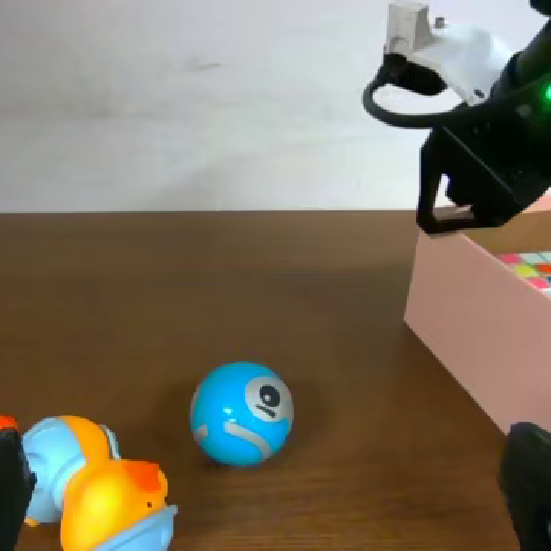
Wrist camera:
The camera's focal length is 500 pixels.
Rotate the picture so its right edge becomes the top. Is the blue ball now above or below the multicoloured cube at (547,268)?
Below.
If the image is cropped to the columns between its right edge and the multicoloured cube at (547,268)'s center, is the blue ball's center inside the crop?
No.
If each object's y is its pixel distance from the top edge of the image, which is nearer zero, the multicoloured cube at (547,268) or the blue ball?
The multicoloured cube.
